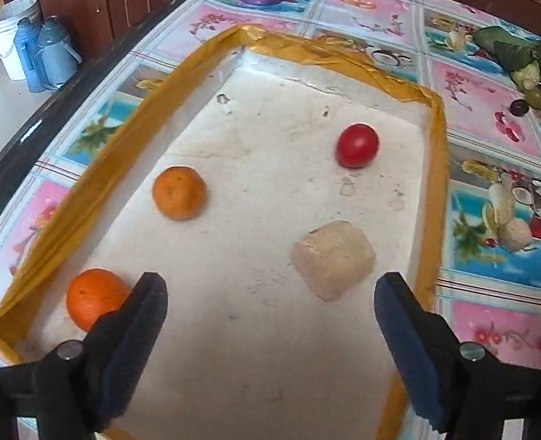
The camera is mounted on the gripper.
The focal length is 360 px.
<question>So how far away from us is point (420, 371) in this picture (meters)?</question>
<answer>It's about 0.076m away.</answer>
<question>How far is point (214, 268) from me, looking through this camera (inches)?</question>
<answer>Roughly 8.0in.</answer>
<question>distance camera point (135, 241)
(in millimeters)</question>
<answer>206mm, roughly.</answer>
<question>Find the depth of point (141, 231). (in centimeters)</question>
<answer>Roughly 21.1cm.</answer>
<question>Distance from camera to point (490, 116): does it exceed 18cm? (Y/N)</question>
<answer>Y</answer>
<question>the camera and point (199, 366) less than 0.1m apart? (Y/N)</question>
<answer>N</answer>
